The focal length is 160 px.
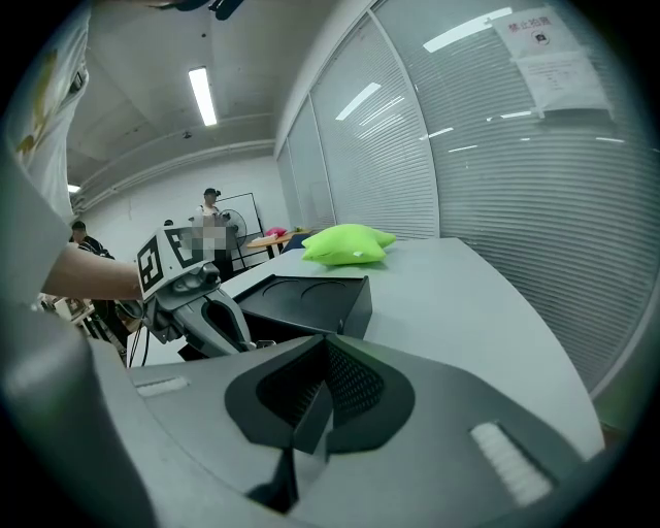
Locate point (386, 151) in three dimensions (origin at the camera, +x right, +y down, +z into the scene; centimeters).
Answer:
(34.5, -67.6, 80.7)

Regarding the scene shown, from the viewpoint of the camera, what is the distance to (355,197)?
4.001ft

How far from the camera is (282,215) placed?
133.12 inches

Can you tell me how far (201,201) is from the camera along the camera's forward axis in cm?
262.3

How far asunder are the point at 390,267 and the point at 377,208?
71.1cm

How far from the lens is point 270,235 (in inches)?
80.42

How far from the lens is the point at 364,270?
1.626 feet

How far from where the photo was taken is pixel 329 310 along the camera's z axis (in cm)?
21.1

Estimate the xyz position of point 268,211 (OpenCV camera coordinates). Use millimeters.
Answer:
(-1358, -1109, 3260)

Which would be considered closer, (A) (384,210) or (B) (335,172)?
(A) (384,210)

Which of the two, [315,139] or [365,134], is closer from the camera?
[365,134]

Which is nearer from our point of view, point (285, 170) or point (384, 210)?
point (384, 210)

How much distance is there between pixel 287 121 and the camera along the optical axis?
6.026ft

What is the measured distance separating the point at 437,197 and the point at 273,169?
3516 mm

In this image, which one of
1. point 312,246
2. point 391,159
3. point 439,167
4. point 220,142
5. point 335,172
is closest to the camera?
point 312,246

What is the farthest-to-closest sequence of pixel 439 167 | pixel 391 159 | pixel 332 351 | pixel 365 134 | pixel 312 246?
pixel 365 134
pixel 391 159
pixel 439 167
pixel 312 246
pixel 332 351

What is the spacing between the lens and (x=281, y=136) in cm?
225.7

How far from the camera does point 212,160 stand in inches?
99.63

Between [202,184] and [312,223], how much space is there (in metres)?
2.705

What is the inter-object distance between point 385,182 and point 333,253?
0.707 m

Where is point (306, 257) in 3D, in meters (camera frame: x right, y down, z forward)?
(-0.075, -0.014, 0.506)

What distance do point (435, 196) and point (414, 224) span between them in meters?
0.209

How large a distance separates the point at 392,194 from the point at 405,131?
37.5 centimetres
